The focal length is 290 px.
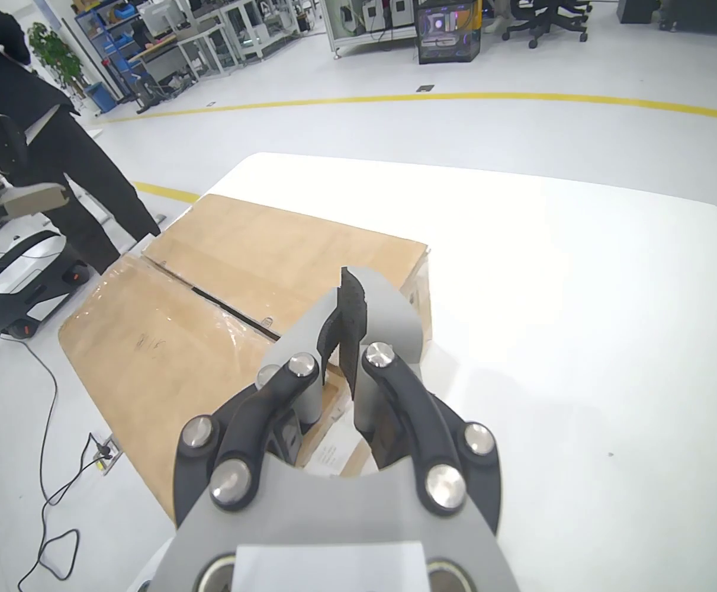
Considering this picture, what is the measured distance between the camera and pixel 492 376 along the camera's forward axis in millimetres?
312

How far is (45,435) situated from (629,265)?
200.4cm

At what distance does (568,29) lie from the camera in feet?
7.057

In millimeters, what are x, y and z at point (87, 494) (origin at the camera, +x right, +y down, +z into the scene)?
(-999, 735, 922)

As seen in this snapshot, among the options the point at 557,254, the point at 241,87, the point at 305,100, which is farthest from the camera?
the point at 241,87

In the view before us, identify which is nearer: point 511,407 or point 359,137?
point 511,407

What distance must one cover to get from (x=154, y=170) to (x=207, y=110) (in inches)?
48.78

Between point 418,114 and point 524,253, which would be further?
point 418,114

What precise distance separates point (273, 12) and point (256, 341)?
5.838 metres

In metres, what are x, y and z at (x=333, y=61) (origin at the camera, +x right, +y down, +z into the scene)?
(-0.298, -2.626, 3.031)

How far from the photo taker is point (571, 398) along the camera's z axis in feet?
0.928

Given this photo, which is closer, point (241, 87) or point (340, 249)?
point (340, 249)

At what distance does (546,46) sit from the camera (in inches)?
84.33

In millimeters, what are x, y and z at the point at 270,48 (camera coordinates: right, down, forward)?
(-1348, -3772, 4030)

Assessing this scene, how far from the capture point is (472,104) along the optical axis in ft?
6.019

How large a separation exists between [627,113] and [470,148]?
891mm

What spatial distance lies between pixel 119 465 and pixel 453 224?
4.499 ft

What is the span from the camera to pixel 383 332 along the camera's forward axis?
9.9cm

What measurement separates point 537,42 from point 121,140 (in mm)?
4874

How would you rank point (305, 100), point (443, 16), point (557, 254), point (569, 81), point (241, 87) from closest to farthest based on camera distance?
1. point (557, 254)
2. point (569, 81)
3. point (443, 16)
4. point (305, 100)
5. point (241, 87)

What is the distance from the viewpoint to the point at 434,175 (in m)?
0.528

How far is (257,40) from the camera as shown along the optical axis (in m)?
3.795

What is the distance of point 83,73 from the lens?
13.460 feet
